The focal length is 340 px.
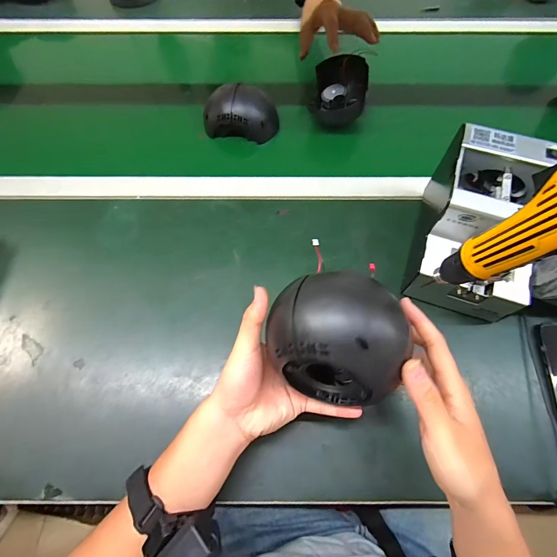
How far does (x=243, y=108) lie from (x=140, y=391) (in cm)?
44.4

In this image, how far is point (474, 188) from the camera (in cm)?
41.1

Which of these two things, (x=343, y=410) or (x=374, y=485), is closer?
(x=343, y=410)

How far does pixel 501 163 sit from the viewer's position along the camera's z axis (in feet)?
1.22

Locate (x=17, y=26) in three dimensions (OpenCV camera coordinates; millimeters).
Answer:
(-609, -590, 782)

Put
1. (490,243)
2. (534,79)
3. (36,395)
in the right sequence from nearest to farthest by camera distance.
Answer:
(490,243)
(36,395)
(534,79)

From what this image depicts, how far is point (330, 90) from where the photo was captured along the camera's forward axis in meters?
0.56

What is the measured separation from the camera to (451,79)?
1.65m

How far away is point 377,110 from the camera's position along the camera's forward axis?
0.67 metres

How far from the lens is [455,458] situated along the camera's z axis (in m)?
0.26

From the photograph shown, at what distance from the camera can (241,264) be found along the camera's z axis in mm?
482

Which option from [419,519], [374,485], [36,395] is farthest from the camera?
[419,519]

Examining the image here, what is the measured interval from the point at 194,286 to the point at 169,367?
11.2 centimetres

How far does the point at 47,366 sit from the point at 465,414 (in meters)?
0.47

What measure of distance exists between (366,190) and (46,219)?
49.6 cm

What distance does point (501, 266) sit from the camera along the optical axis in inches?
8.89

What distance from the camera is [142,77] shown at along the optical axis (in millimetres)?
996

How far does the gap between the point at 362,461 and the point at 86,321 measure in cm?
38.6

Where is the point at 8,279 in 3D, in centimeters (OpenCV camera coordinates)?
(-37.4, -0.1, 48.5)

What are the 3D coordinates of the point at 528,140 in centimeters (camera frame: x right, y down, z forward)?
(28.3, -15.6, 36.1)

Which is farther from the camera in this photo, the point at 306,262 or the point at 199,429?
the point at 306,262

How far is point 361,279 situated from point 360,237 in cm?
20.9

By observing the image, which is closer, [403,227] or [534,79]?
[403,227]
